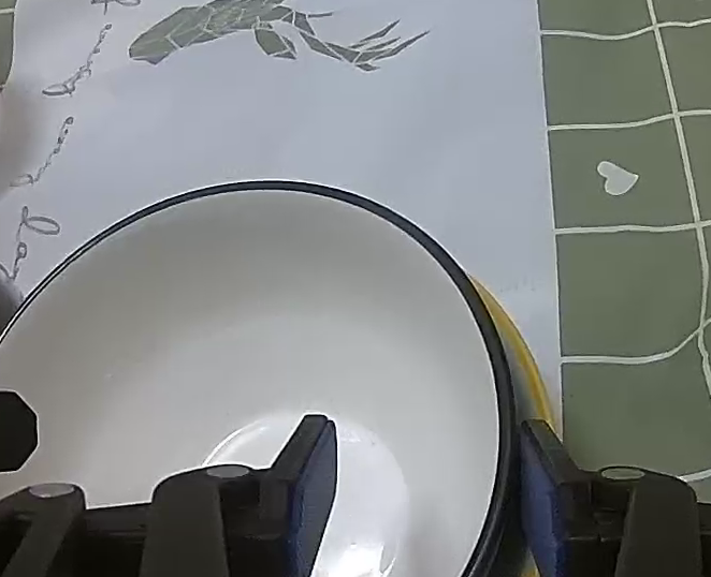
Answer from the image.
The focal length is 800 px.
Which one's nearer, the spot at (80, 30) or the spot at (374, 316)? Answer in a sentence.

Of the spot at (80, 30) and the spot at (374, 316), nearest the camera position is the spot at (374, 316).

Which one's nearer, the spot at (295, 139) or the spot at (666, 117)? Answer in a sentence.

Of the spot at (295, 139) and the spot at (666, 117), nearest the camera position is the spot at (666, 117).

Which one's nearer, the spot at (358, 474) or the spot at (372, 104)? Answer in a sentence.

Of the spot at (358, 474) and the spot at (372, 104), nearest the camera position is the spot at (358, 474).

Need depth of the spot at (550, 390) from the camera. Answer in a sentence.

The z-distance from the camera to the spot at (550, 390) is 9.2 inches.

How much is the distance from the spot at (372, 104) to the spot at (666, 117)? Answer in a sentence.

Taking depth into account, the spot at (372, 104) and the spot at (666, 117) are 4.6 inches apart.

